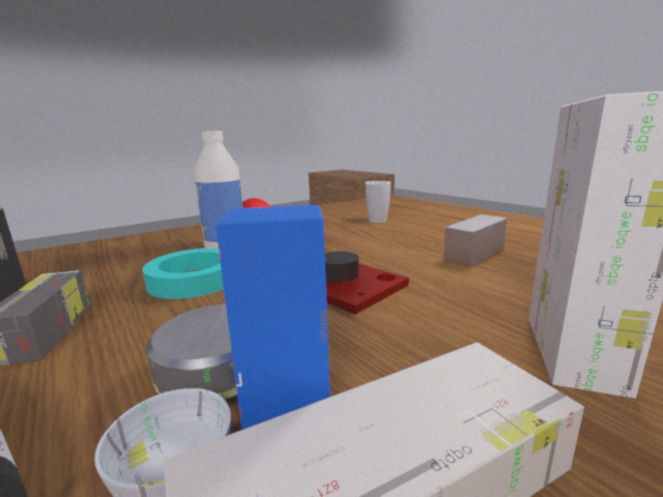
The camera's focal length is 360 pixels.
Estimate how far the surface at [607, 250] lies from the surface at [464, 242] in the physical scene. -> 249 millimetres
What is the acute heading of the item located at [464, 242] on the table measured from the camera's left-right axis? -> 43°
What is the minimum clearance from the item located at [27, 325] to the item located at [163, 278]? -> 56 millimetres
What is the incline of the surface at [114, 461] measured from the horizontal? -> 77°
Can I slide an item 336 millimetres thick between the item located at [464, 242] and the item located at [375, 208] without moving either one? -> no
